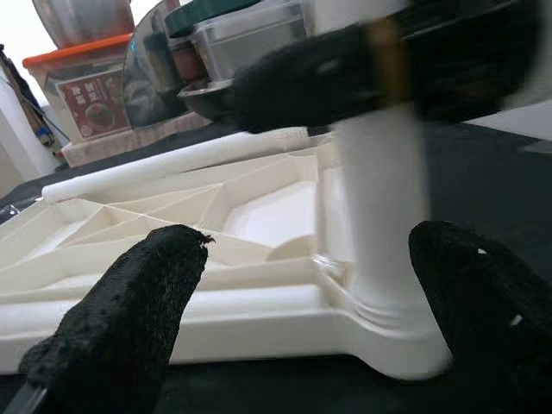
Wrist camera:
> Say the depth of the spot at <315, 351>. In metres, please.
0.185 metres.
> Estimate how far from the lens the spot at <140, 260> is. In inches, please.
Somewhere near 2.8 inches.
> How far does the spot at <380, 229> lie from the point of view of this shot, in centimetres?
Depth: 14.3 centimetres.
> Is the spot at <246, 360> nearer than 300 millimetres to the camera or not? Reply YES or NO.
YES
